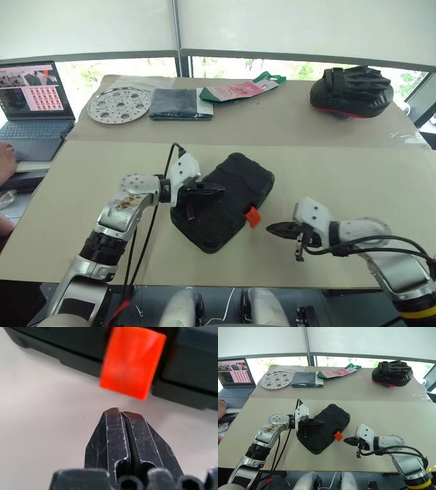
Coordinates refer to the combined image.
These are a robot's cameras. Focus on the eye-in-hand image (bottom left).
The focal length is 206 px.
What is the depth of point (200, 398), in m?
0.133
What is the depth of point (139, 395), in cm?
11.2
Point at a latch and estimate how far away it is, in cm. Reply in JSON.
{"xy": [132, 359], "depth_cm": 10.9}
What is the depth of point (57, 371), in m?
0.168
